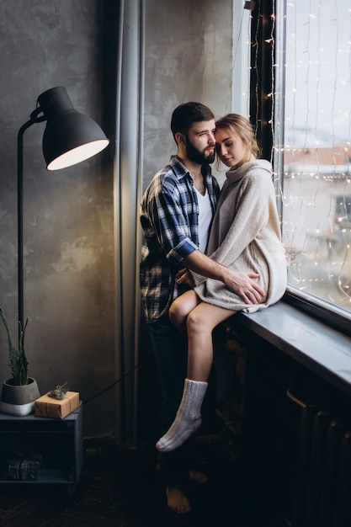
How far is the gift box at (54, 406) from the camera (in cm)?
259.8
